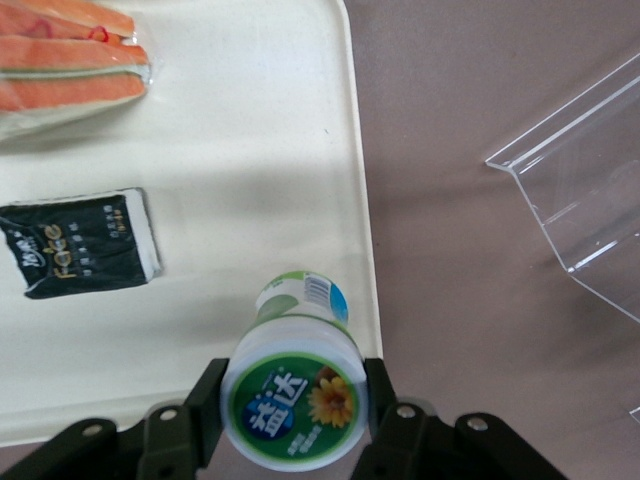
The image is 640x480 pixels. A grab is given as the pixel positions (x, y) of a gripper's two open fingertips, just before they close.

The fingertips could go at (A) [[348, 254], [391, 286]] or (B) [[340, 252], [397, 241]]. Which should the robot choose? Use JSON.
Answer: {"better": "B", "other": "slips"}

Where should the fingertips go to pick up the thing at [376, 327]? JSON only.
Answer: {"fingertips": [[346, 231], [387, 226]]}

